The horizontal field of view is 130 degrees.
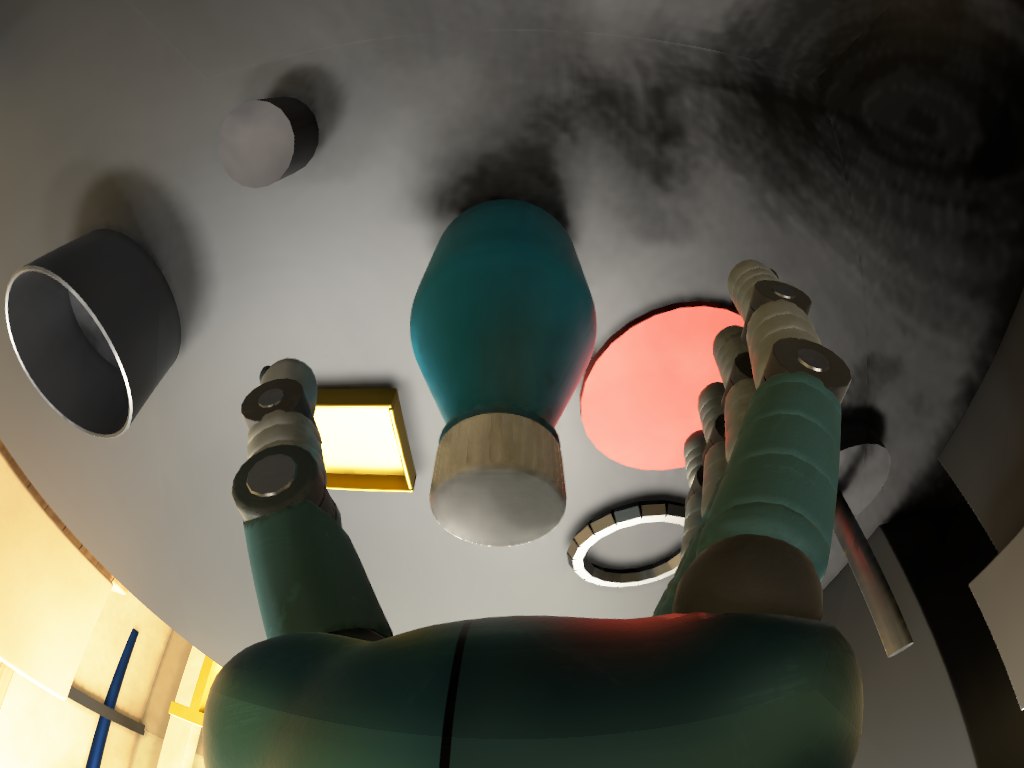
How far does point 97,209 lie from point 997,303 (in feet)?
2.058

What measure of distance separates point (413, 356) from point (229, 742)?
0.705 feet

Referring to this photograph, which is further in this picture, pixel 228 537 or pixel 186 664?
pixel 186 664

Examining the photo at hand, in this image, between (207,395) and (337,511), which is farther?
(207,395)

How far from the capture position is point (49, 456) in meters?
0.309

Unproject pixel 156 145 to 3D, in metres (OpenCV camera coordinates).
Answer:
(-0.182, -0.122, 0.158)

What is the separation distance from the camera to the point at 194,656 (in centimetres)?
258.9

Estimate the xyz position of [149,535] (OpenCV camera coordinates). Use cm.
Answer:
(-41.2, 17.2, 37.7)

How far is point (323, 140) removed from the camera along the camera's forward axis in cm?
16.9

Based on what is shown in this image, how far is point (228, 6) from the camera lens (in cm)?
12.3

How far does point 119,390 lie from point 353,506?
0.195m

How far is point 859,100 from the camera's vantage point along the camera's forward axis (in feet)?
0.475

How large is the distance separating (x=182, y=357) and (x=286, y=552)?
0.775 feet

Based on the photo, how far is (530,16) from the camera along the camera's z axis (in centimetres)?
13.9

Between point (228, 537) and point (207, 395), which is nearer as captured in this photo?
point (207, 395)

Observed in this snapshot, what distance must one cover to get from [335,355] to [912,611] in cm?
55.8

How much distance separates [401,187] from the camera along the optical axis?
0.184 metres

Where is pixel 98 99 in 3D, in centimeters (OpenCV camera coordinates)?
(-22.3, -15.4, 13.5)

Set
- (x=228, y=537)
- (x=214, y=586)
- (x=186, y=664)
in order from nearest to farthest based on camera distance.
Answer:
1. (x=228, y=537)
2. (x=214, y=586)
3. (x=186, y=664)

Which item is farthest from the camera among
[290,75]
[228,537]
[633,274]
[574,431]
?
[228,537]

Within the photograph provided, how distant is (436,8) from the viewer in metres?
0.136

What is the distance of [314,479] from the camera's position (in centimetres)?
9.5

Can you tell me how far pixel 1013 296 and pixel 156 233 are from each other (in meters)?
0.603
